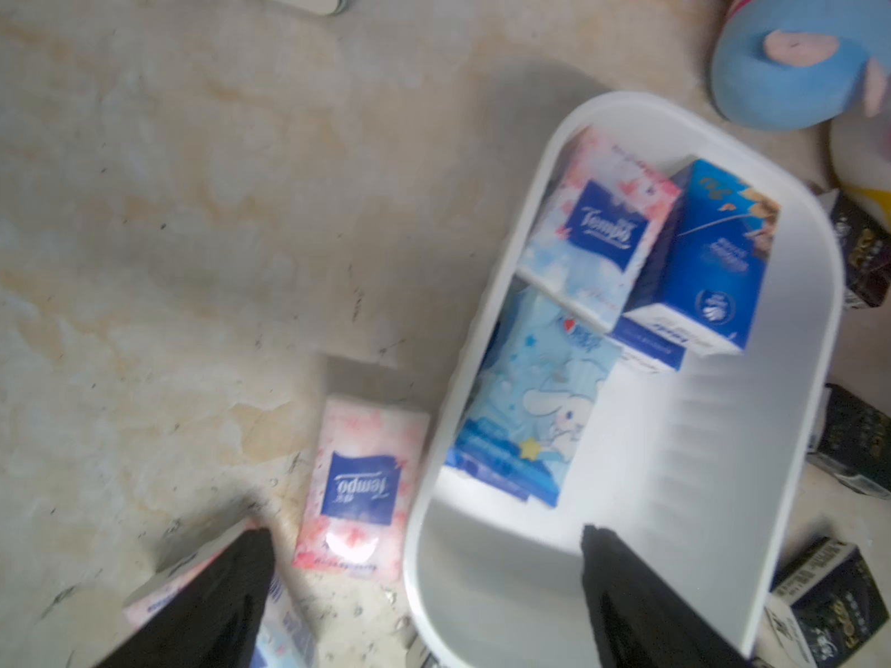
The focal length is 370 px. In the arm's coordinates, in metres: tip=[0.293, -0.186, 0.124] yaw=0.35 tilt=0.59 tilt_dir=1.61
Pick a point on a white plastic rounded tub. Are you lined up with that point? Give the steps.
White plastic rounded tub: at (694, 441)
Where the gripper would land: (400, 466)
Error right in the image ~ 0.173 m
Error up in the image ~ 0.002 m
Image right, in the arm's axes = (cos(yaw), sin(yaw)) = (cos(0.35), sin(0.35)) = (0.939, 0.343)
Image up, in the arm's axes = (-sin(yaw), cos(yaw)) = (-0.343, 0.939)
Move = error right * image right + error up * image up = 0.173 * (0.939, 0.343) + 0.002 * (-0.343, 0.939) = (0.162, 0.061) m
Goal = tip + move = (0.293, -0.186) + (0.162, 0.061) = (0.455, -0.125) m
Length of the move = sqrt(0.162**2 + 0.061**2) = 0.173 m
Lined up (within 0.02 m)? 0.173 >= 0.02, so no
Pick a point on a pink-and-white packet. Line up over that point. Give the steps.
Pink-and-white packet: at (363, 483)
Where the gripper would land: (400, 466)
Error right in the image ~ -0.017 m
Error up in the image ~ -0.006 m
Image right, in the arm's axes = (cos(yaw), sin(yaw)) = (cos(0.35), sin(0.35)) = (0.939, 0.343)
Image up, in the arm's axes = (-sin(yaw), cos(yaw)) = (-0.343, 0.939)
Move = error right * image right + error up * image up = -0.017 * (0.939, 0.343) + (-0.006) * (-0.343, 0.939) = (-0.014, -0.011) m
Goal = tip + move = (0.293, -0.186) + (-0.014, -0.011) = (0.279, -0.197) m
Length of the move = sqrt((-0.014)**2 + (-0.011)**2) = 0.018 m
Lined up already (within 0.02 m)? 0.018 < 0.02, so yes
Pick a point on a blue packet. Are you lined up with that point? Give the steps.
Blue packet: at (549, 360)
Where the gripper would land: (400, 466)
Error right in the image ~ 0.057 m
Error up in the image ~ 0.045 m
Image right, in the arm's axes = (cos(yaw), sin(yaw)) = (cos(0.35), sin(0.35)) = (0.939, 0.343)
Image up, in the arm's axes = (-sin(yaw), cos(yaw)) = (-0.343, 0.939)
Move = error right * image right + error up * image up = 0.057 * (0.939, 0.343) + 0.045 * (-0.343, 0.939) = (0.038, 0.062) m
Goal = tip + move = (0.293, -0.186) + (0.038, 0.062) = (0.331, -0.124) m
Length of the move = sqrt(0.038**2 + 0.062**2) = 0.073 m
Lined up (within 0.02 m)? 0.073 >= 0.02, so no
